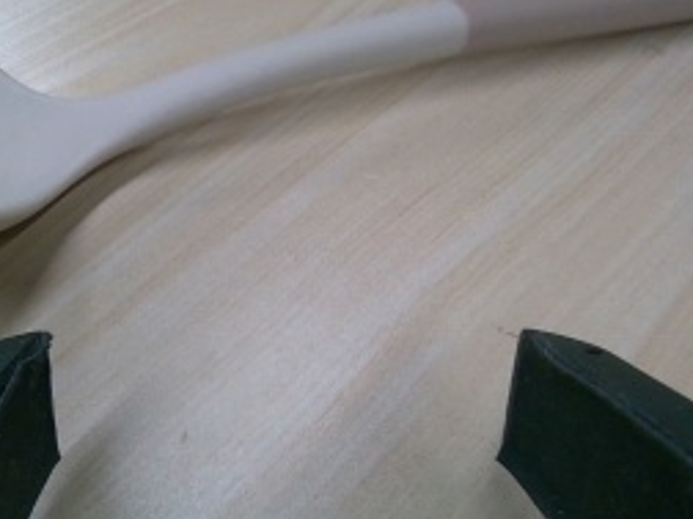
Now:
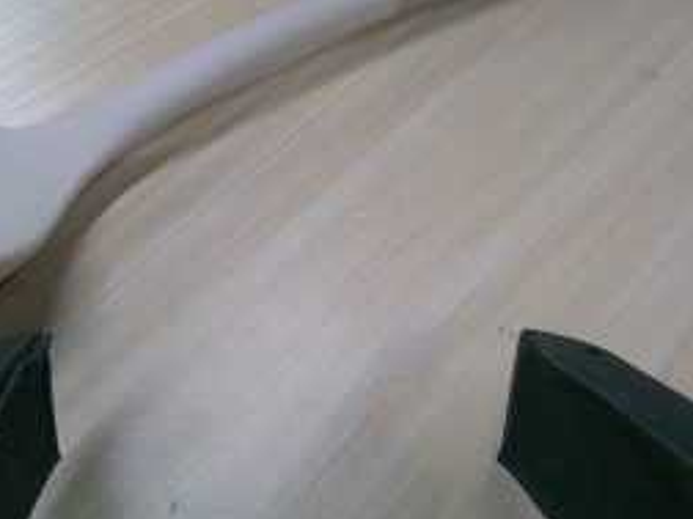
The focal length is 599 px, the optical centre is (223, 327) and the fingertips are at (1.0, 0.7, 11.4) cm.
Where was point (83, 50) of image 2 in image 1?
[105, 23]
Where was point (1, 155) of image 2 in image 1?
[25, 116]
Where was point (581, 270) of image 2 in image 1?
[576, 237]
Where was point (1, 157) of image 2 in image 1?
[25, 119]
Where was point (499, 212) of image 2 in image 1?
[501, 179]
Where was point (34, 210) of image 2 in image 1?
[42, 174]
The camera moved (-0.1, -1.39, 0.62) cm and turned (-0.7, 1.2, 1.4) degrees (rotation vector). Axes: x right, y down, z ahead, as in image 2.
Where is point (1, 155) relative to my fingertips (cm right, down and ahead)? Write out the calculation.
Match in image 1: (25, 116)
Lens distortion: small
Corrected for the turn = (25, 116) rotated by (0.7, -1.2, -1.4) degrees = (5, 111)
Disparity in y = 111 − 155 = -44 px
Pixels from centre = 111 − 327 = -216 px
Depth = (focal length × move down − pixels from centre × move ahead) / disparity = (599 × (-1.39) − (-216) × 0.62) / (-44) = (-832.61 − (-133.92)) / (-44) = -698.69 / (-44) = 15.9 cm
Right of the camera = (x − centre x) × depth / focal length = (1 − 223) × 15.9 / 599 = -5.9 cm
Down from the camera = (y − centre y) × depth / focal length = (155 − 327) × 15.9 / 599 = -4.6 cm
Offset = (right, down, depth) − fingertips = (-5.9, -4.6, 15.9) − (1.0, 0.7, 11.4) = (-6.9, -5.3, 4.5) cm
If I closed now, would that point be between the fingertips? no
